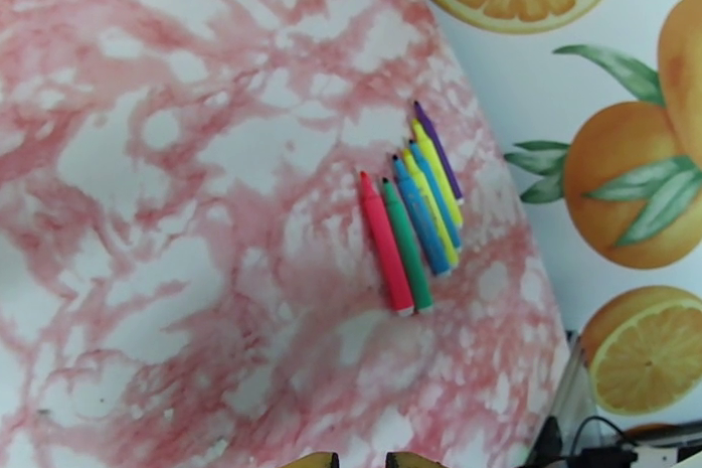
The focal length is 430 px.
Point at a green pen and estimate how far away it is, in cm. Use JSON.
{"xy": [401, 226], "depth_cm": 36.4}
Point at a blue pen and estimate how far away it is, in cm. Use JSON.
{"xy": [415, 205], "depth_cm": 38.8}
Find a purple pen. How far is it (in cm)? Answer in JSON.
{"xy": [420, 114], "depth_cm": 43.7}
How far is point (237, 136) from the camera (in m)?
0.278
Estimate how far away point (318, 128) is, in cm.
33.5
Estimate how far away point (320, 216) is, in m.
0.317
